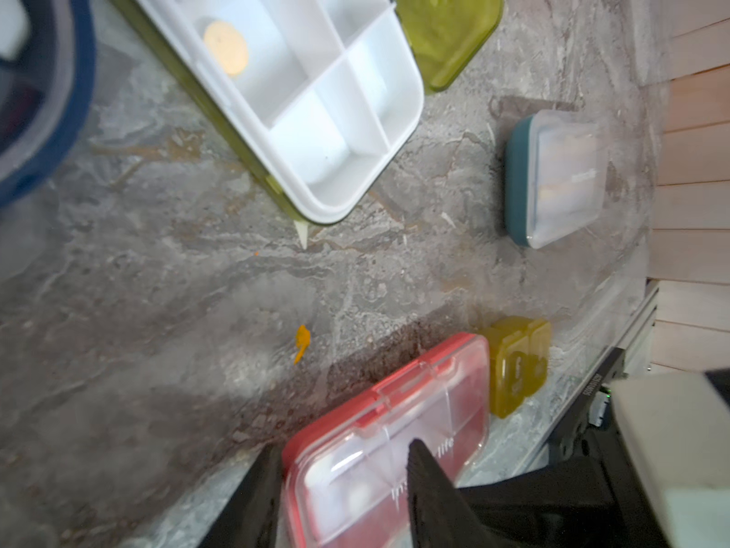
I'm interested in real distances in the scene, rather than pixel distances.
distance pixel column 213, row 269 and pixel column 544, row 305 -> About 244 mm
Pixel column 330, row 307 or pixel column 89, row 405: which one is nearer the camera? -> Pixel column 89, row 405
What is the distance between pixel column 653, row 252 and pixel column 116, row 466, measured point to point? -> About 715 mm
